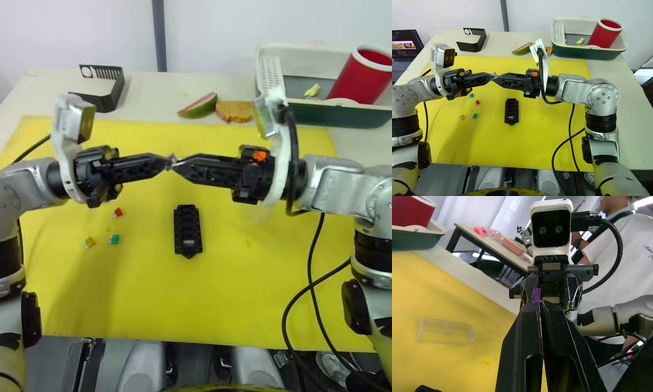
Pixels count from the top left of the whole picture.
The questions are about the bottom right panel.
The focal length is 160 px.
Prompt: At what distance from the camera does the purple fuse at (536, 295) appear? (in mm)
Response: 103 mm.

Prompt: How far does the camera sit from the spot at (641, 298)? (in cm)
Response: 31.1 cm.

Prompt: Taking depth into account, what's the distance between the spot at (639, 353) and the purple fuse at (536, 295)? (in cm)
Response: 27.8 cm.

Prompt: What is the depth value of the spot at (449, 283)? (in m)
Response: 0.452 m.

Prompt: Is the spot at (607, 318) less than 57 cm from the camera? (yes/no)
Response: Yes.

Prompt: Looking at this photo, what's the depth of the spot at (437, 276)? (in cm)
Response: 44.8 cm.

